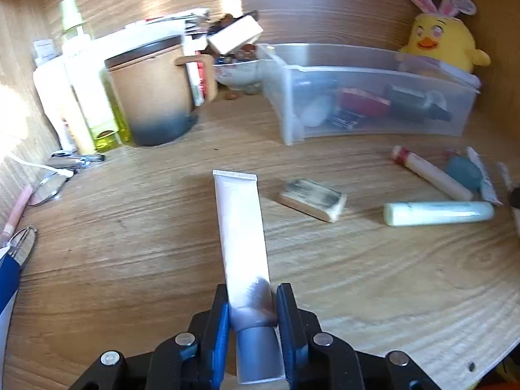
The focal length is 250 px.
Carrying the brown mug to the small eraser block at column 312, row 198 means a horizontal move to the right in the frame.
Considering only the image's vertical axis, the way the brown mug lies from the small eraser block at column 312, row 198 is up.
